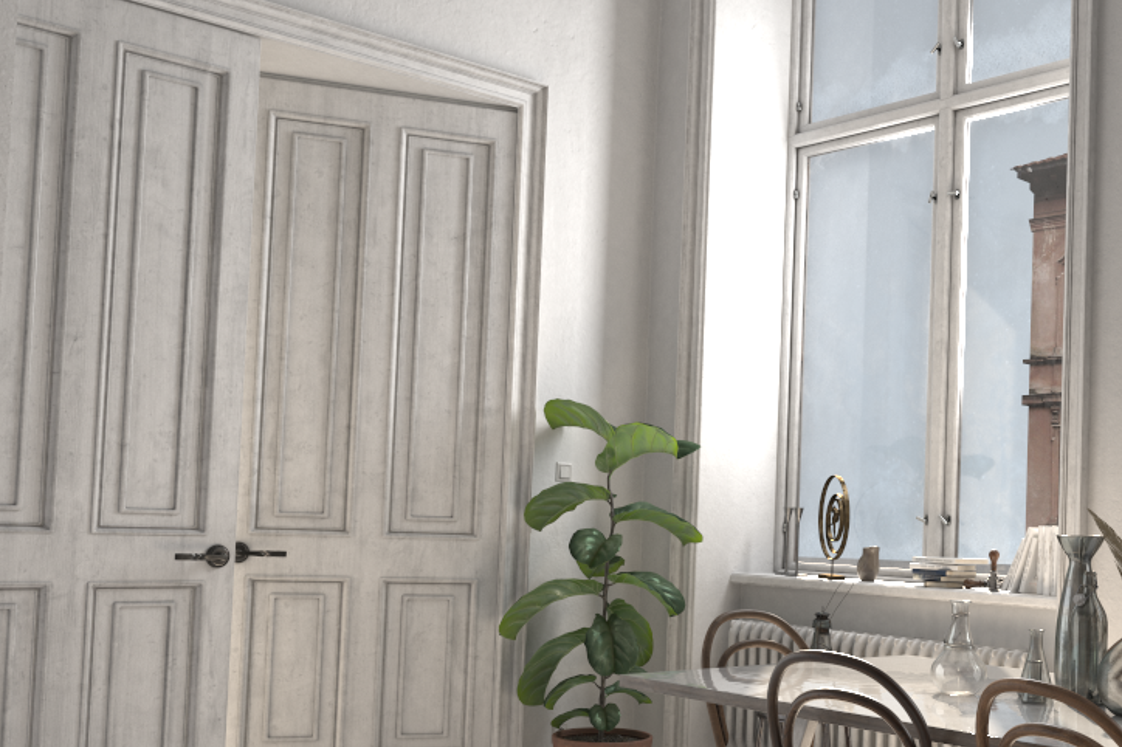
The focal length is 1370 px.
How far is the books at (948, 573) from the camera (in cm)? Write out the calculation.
Edge pixels: (912, 574), (977, 573)
True span: about 24.7 cm
Span in the image = sqrt((977 - 912)^2 + (574 - 573)^2) = 65 px
Distance = focal length * true span / span in the image = 1370 * 24.7 / 65 = 520.6 cm
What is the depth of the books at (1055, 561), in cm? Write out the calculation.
Edge pixels: (1055, 525), (1056, 596)
True span: about 25.0 cm
Span in the image = sqrt((1056 - 1055)^2 + (596 - 525)^2) = 71 px
Distance = focal length * true span / span in the image = 1370 * 25.0 / 71 = 482.4 cm
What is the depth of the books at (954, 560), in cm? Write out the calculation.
Edge pixels: (910, 561), (988, 560)
True span: about 29.8 cm
Span in the image = sqrt((988 - 910)^2 + (561 - 560)^2) = 78 px
Distance = focal length * true span / span in the image = 1370 * 29.8 / 78 = 523.4 cm
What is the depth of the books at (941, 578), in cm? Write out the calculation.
Edge pixels: (920, 577), (968, 579)
True span: about 18.3 cm
Span in the image = sqrt((968 - 920)^2 + (579 - 577)^2) = 48 px
Distance = focal length * true span / span in the image = 1370 * 18.3 / 48 = 522.3 cm
